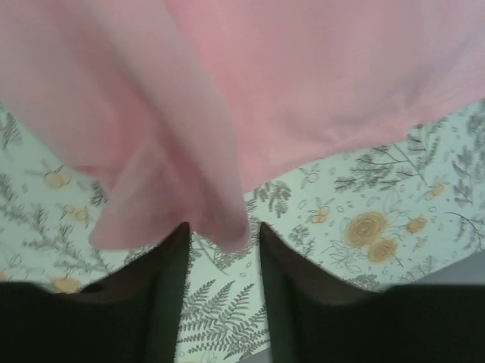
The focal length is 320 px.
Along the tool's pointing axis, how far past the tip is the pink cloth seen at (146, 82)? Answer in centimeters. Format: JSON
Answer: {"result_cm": 6.5}
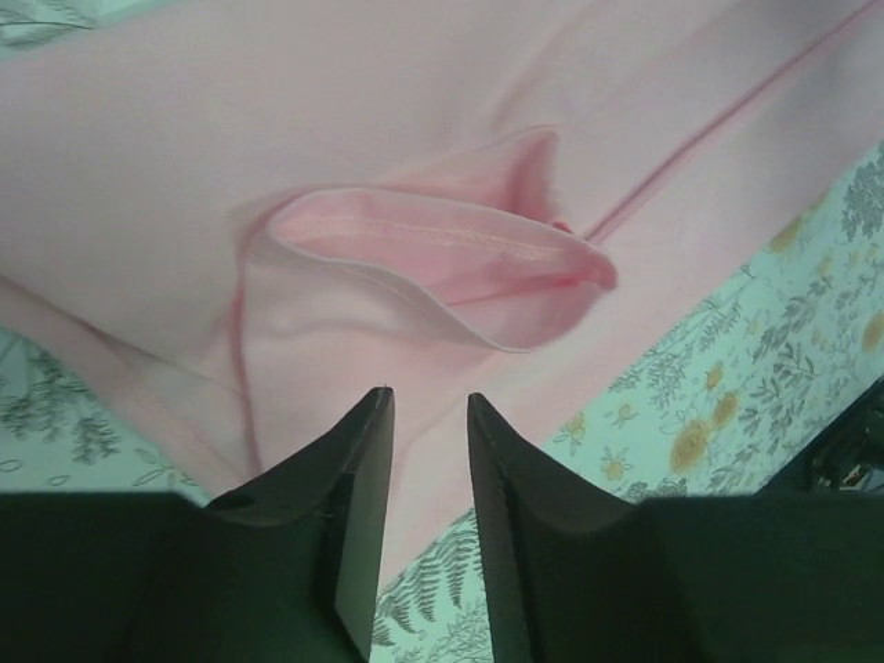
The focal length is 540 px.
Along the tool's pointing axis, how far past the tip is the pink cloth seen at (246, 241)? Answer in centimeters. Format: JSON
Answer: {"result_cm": 7.1}
